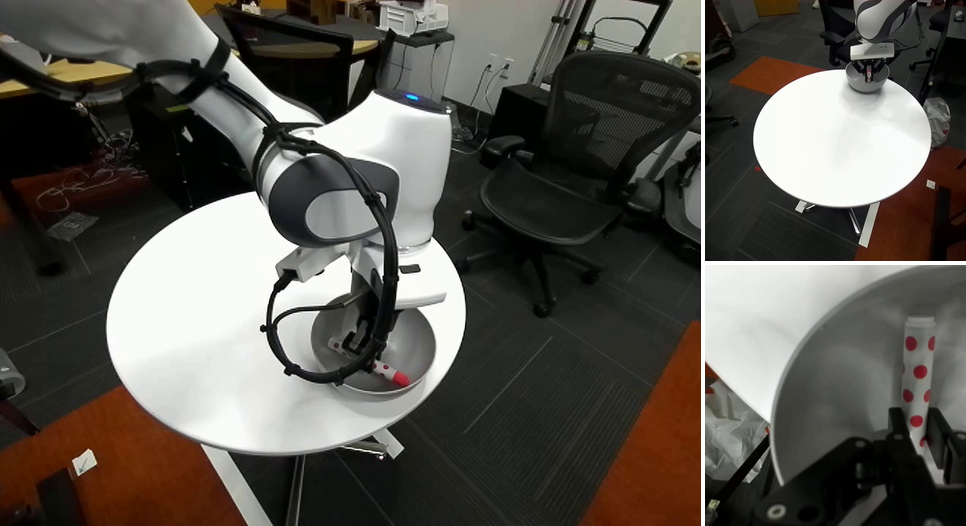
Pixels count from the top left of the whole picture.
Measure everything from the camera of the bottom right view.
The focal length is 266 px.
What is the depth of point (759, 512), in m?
0.081
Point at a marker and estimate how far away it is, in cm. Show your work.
Pixel: (920, 359)
Edges: (901, 384), (930, 385)
Apparent span = sqrt((930 - 901)^2 + (385 - 384)^2) = 29 px
True span: about 1.7 cm
Depth = focal length * true span / apparent span = 266 * 1.7 / 29 = 15.6 cm
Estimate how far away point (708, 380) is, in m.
1.027
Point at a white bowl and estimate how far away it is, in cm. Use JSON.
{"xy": [834, 384], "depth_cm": 14.4}
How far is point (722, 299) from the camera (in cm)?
16.6
